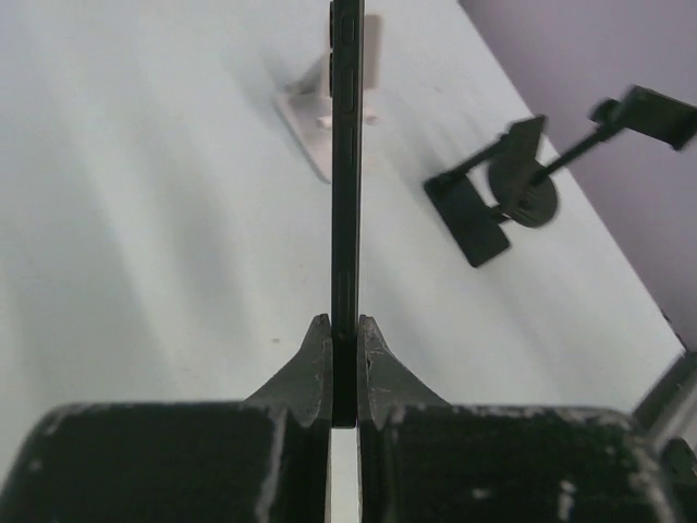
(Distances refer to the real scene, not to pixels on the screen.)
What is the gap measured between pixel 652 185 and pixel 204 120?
625 mm

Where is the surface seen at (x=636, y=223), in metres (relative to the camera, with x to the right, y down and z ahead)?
(0.440, -0.064, 0.653)

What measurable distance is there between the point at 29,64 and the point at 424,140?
0.391m

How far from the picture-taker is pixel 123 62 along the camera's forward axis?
380 millimetres

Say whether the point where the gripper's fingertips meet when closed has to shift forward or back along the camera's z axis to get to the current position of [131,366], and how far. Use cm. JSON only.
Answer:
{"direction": "forward", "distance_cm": 13.9}

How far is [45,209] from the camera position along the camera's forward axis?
30.4 cm

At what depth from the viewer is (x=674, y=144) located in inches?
16.02

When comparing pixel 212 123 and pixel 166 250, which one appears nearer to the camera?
pixel 166 250

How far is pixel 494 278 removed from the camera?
478mm

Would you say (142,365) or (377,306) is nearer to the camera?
(142,365)

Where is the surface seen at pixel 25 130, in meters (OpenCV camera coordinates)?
(-0.248, -0.102, 0.319)

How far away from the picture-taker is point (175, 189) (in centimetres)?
35.4

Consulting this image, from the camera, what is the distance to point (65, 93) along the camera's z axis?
1.131 feet

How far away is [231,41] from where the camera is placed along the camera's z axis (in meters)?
0.446

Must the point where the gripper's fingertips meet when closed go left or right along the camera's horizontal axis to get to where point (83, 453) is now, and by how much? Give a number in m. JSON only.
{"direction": "left", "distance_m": 0.019}

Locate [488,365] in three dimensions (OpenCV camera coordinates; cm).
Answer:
(13.6, 10.1, 42.5)

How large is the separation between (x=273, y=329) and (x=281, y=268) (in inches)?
2.15

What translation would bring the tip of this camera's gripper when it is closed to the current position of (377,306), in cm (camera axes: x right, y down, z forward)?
(2.5, 2.1, 24.5)

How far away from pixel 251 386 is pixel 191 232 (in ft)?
0.433

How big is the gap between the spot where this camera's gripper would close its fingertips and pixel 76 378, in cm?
22.2

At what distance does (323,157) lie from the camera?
1.410ft

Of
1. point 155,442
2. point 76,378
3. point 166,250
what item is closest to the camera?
point 155,442

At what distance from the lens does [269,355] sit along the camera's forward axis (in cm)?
33.3

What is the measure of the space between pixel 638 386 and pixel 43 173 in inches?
25.69

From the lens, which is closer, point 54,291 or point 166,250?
point 54,291

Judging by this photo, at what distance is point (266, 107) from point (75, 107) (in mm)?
166

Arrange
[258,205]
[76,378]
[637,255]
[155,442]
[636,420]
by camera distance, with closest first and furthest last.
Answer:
1. [155,442]
2. [76,378]
3. [258,205]
4. [636,420]
5. [637,255]
